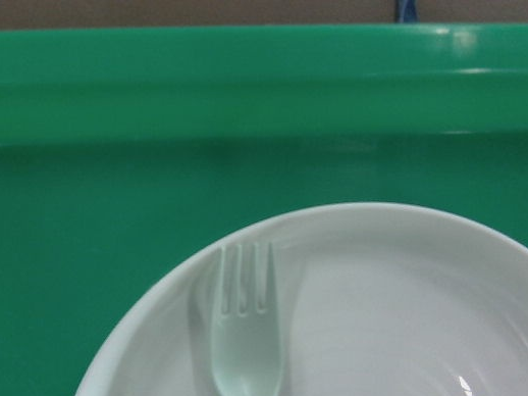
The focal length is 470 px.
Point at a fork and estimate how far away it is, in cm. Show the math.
Position in the image: (246, 337)
Edges: (211, 370), (282, 365)
Span in pixels = √((282 - 211)² + (370 - 365)²) = 71 px
Physical span ≈ 2.3 cm
Distance = focal length × physical span / span in pixels = 470 × 2.3 / 71 = 15.2 cm
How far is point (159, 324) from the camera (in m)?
0.143
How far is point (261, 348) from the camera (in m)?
0.150
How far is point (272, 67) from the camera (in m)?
0.123
